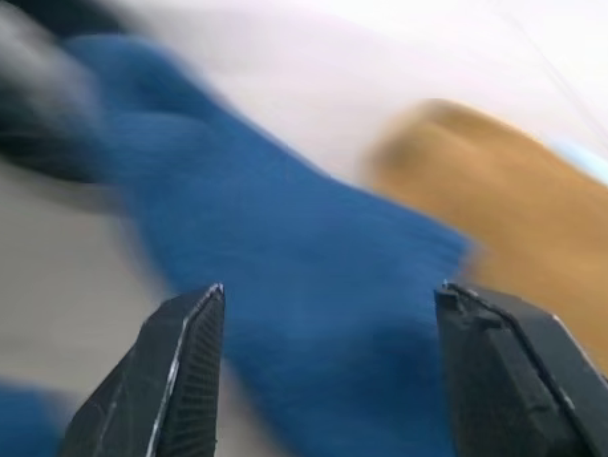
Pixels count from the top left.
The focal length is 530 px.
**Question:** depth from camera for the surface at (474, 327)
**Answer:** 80 mm

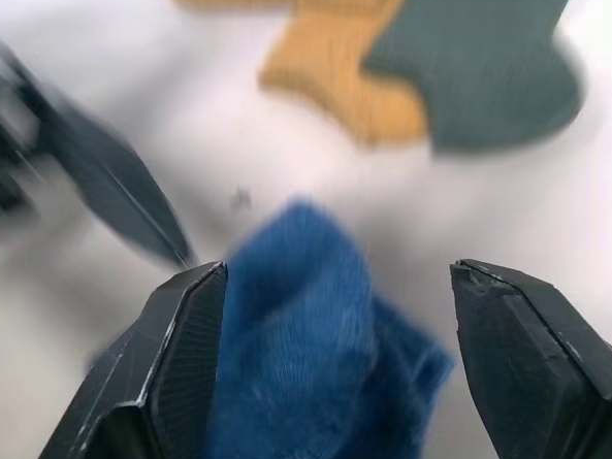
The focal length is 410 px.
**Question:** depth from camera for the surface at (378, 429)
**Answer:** 98 mm

